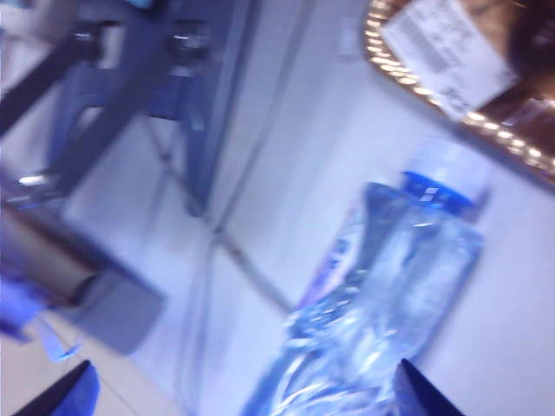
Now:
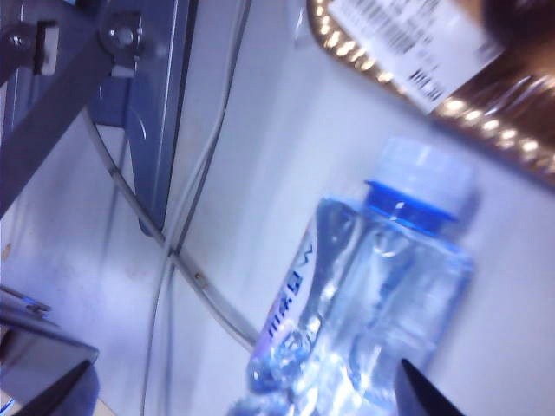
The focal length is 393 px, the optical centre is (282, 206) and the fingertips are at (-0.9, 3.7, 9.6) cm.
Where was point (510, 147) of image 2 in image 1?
[519, 153]
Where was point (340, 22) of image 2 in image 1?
[389, 44]
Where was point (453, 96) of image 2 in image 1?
[476, 110]
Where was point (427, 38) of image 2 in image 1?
[461, 63]
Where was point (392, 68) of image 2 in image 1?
[428, 84]
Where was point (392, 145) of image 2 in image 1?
[425, 143]
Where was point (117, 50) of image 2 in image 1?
[180, 52]
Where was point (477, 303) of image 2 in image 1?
[482, 282]
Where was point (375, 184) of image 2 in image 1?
[412, 173]
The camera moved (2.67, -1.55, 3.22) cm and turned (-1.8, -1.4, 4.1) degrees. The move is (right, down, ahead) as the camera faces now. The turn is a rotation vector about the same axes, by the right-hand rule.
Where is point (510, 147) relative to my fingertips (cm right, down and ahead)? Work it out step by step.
Same point in image 1: (519, 153)
Lens distortion: small
Corrected for the turn = (519, 153) rotated by (1.8, 1.4, -4.1) degrees = (529, 122)
Disparity in y = 122 − 147 = -25 px
Pixels from centre = 122 − 206 = -84 px
Depth = (focal length × move down − pixels from centre × move ahead) ÷ disparity = (393 × (-1.55) − (-84) × 3.22) ÷ (-25) = (-609.15 − (-270.48)) ÷ (-25) = -338.67 ÷ (-25) = 13.5 cm
Right of the camera = (x − centre x) × depth ÷ focal length = (510 − 282) × 13.5 ÷ 393 = 7.8 cm
Down from the camera = (y − centre y) × depth ÷ focal length = (147 − 206) × 13.5 ÷ 393 = -2.0 cm
Offset = (right, down, depth) − fingertips = (7.8, -2.0, 13.5) − (-0.9, 3.7, 9.6) = (8.7, -5.7, 3.9) cm
Between the fingers? no
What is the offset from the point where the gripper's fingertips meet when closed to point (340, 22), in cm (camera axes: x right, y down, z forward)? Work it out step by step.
Same point in image 1: (389, 44)
Lens distortion: small
Corrected for the turn = (389, 44) rotated by (1.8, 1.4, -4.1) degrees = (388, 20)
Disparity in x = 388 − 340 = 48 px
Pixels from centre = 388 − 282 = 106 px
Depth = (focal length × move right − pixels from centre × move ahead) ÷ disparity = (393 × 2.67 − 106 × 3.22) ÷ 48 = (1049.31 − 341.32) ÷ 48 = 707.99 ÷ 48 = 14.7 cm
Right of the camera = (x − centre x) × depth ÷ focal length = (340 − 282) × 14.7 ÷ 393 = 2.2 cm
Down from the camera = (y − centre y) × depth ÷ focal length = (22 − 206) × 14.7 ÷ 393 = -6.9 cm
Offset = (right, down, depth) − fingertips = (2.2, -6.9, 14.7) − (-0.9, 3.7, 9.6) = (3.1, -10.6, 5.1) cm
Between the fingers? no
